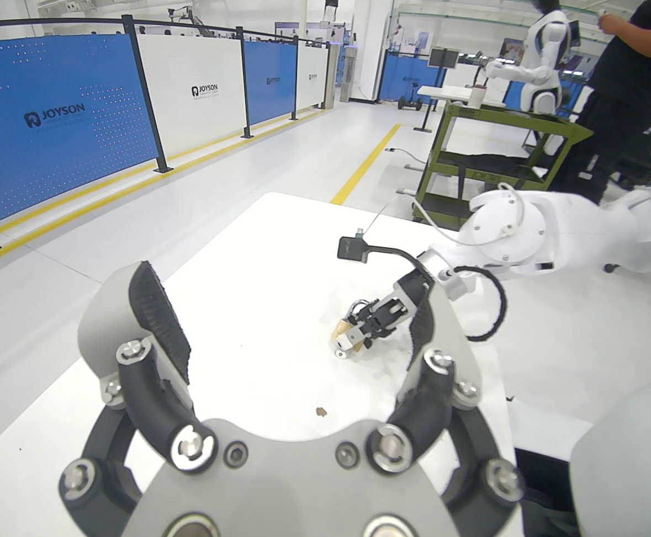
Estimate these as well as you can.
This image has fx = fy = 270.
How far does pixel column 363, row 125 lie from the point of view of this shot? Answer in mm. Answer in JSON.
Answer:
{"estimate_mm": 4324}
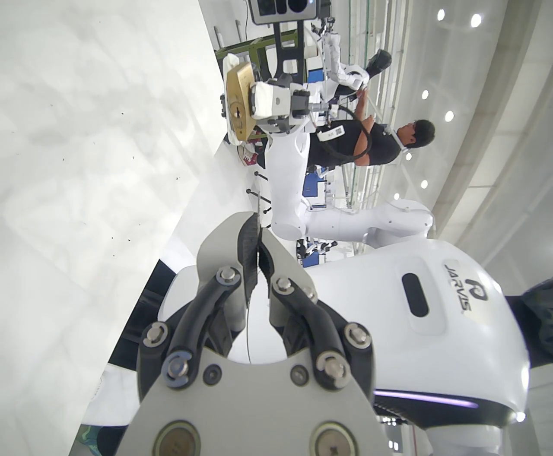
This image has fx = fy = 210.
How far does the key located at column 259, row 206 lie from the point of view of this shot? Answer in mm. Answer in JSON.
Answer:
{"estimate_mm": 2961}
